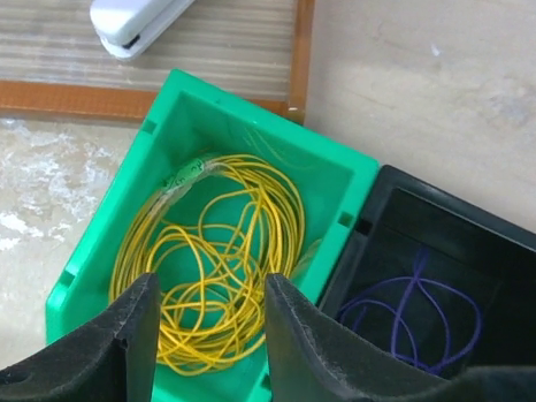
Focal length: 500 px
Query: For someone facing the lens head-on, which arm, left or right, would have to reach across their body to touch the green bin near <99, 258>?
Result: left
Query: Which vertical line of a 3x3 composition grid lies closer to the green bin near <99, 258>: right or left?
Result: left
